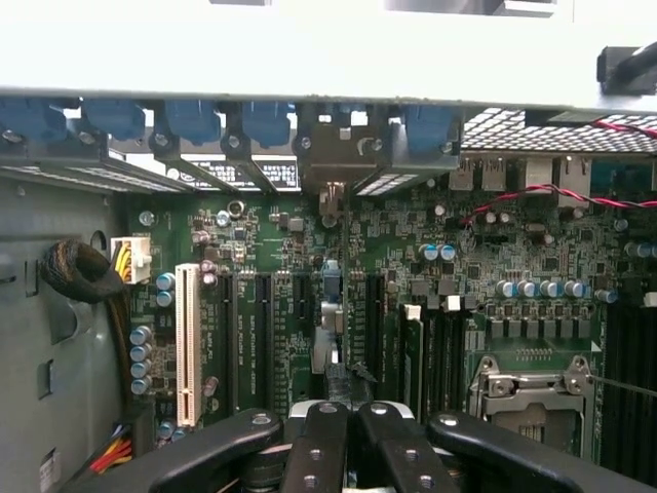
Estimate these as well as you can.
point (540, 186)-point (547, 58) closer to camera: Point (547, 58).
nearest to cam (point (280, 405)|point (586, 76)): Point (586, 76).
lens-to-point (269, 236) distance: 225 mm.
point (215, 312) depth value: 224 mm.
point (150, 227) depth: 220 mm.
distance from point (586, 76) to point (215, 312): 197 mm.
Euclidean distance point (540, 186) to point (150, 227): 194 mm.
